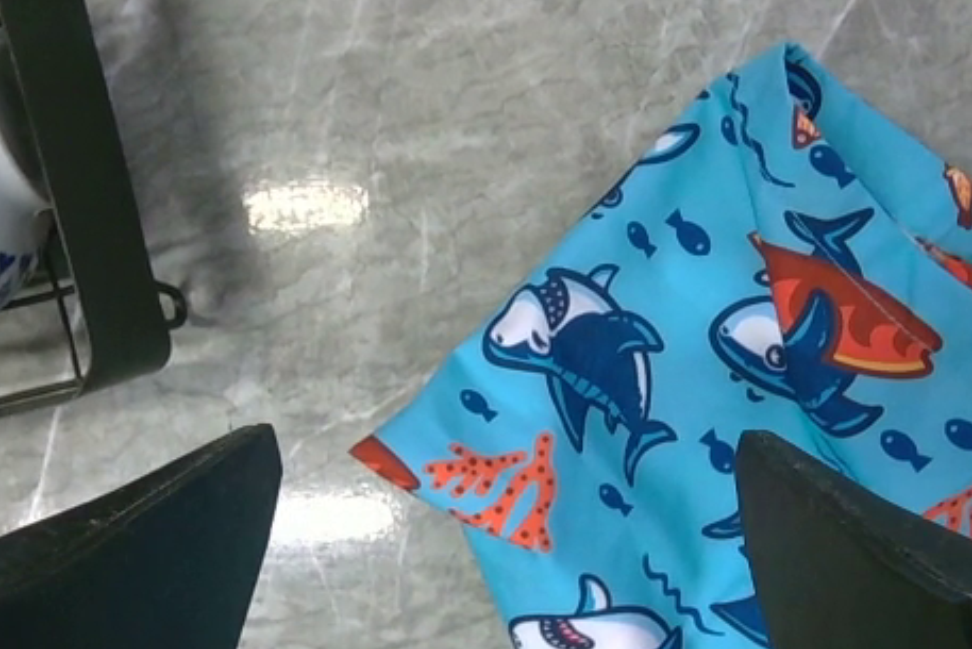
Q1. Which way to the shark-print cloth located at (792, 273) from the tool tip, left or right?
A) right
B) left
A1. A) right

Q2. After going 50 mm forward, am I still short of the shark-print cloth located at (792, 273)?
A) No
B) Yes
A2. B) Yes

